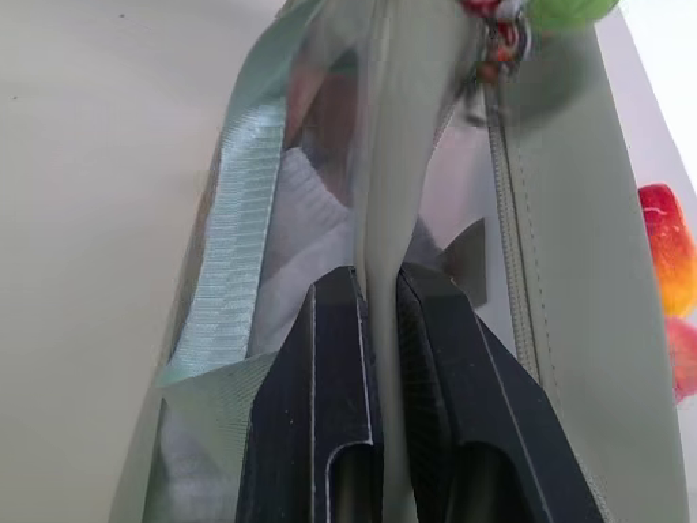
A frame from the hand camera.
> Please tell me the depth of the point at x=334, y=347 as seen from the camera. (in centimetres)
6.8 centimetres
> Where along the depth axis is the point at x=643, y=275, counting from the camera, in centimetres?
11.0 centimetres
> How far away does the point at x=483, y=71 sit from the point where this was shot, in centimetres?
11.9 centimetres
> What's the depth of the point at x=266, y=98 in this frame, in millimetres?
165 millimetres
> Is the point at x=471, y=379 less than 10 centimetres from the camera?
yep
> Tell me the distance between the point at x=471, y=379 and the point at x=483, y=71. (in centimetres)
7.9 centimetres
